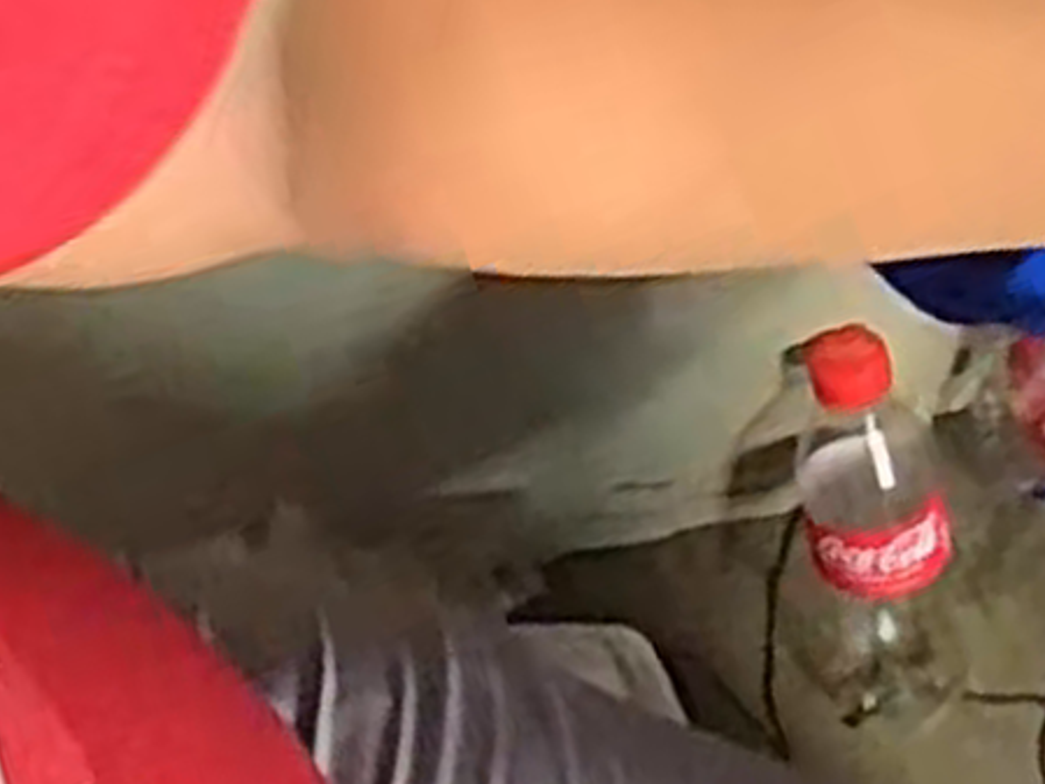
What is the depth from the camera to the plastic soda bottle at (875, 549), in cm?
71.0
